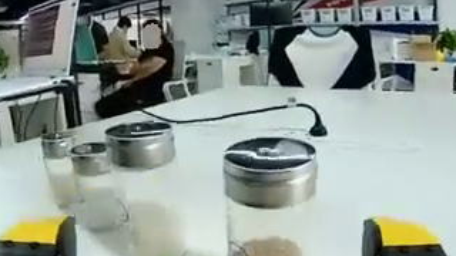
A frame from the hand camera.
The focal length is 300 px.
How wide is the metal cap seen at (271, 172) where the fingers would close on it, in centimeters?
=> Maybe 5.0 cm.
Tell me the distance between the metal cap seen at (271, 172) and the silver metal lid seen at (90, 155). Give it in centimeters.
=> The distance is about 18.8 cm.
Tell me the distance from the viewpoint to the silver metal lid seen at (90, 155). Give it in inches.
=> Somewhere near 10.3 in.
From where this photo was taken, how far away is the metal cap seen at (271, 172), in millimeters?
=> Maybe 147 mm.
